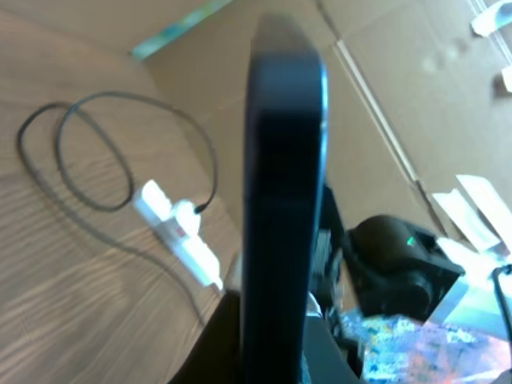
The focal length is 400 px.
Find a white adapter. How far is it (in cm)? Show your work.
Location: (173, 221)
Edge pixels: (169, 248), (200, 221)
Apparent size = √((200 − 169)² + (248 − 221)²) = 41 px
Physical size ≈ 6.8 cm
Distance from the camera = focal length × physical size / apparent size = 400 × 6.8 / 41 = 66.3 cm
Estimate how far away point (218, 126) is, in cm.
102.7
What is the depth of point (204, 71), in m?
1.012
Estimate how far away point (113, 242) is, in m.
0.521
